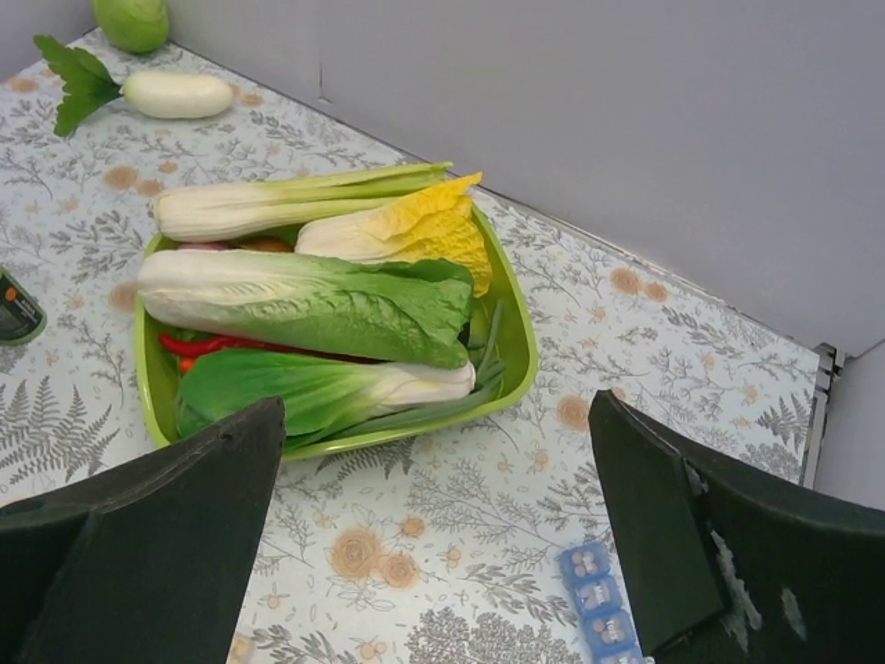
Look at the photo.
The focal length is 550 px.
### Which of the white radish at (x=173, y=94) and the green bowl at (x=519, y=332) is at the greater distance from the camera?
white radish

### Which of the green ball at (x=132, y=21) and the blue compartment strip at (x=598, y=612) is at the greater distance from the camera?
green ball

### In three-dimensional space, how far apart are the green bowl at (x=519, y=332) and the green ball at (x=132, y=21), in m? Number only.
0.685

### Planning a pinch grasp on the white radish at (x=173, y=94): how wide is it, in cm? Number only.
5.6

